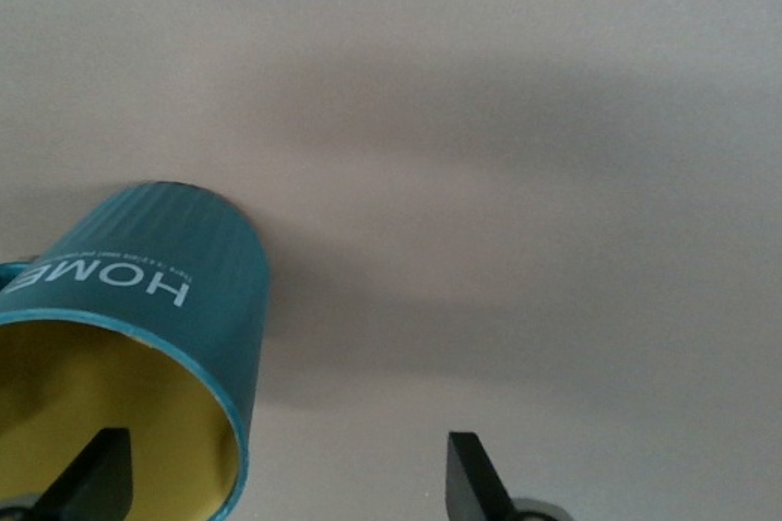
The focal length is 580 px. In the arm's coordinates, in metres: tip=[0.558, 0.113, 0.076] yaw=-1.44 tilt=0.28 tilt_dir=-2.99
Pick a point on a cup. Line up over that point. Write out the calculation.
Cup: pixel (156, 302)
Going straight down, the gripper lands at: (302, 314)
Offset right in the picture ≈ -0.032 m
Offset up in the picture ≈ 0.050 m
Picture right, in the arm's axes = (cos(yaw), sin(yaw)) = (cos(-1.44), sin(-1.44)) = (0.130, -0.991)
Picture up, in the arm's axes = (-sin(yaw), cos(yaw)) = (0.991, 0.130)
Move = offset right · picture right + offset up · picture up = -0.032 · (0.130, -0.991) + 0.050 · (0.991, 0.130) = (0.045, 0.038) m
New position = tip + move = (0.558, 0.113) + (0.045, 0.038) = (0.603, 0.151) m
Length of the move = √(0.045² + 0.038²) = 0.059 m
Lined up before moving (within 0.02 m)? 0.059 ≥ 0.02, so no
